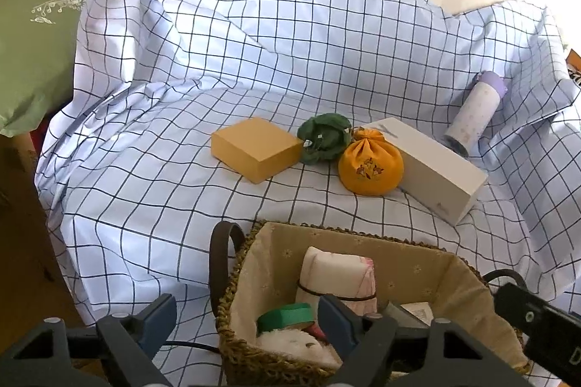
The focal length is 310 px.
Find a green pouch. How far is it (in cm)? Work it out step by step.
Position in the image: (324, 138)
Endpoints: (301, 141), (350, 135)
Size in the image = √((350 − 301)² + (141 − 135)²) = 49 px
Actual size ≈ 6.2 cm
Depth = focal length × actual size ÷ size in the image = 310 × 6.2 ÷ 49 = 39.2 cm
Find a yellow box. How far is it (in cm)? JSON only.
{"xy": [257, 149], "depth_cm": 35.6}
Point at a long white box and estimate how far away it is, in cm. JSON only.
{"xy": [431, 167], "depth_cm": 32.6}
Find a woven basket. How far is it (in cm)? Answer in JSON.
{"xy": [350, 236], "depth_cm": 29.9}
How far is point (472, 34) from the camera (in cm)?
41.1
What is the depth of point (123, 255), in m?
0.324
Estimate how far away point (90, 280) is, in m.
0.344
